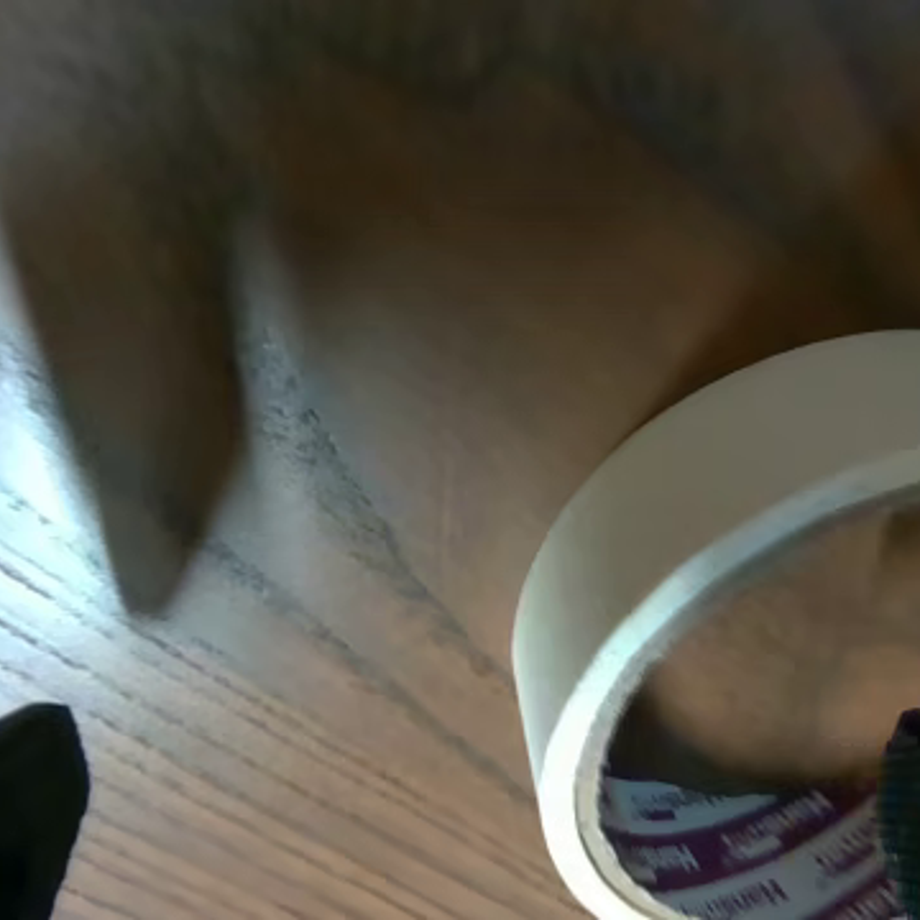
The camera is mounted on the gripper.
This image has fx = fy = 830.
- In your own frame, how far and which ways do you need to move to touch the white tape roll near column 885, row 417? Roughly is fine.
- right 0.04 metres; up 0.04 metres; forward 0.01 metres
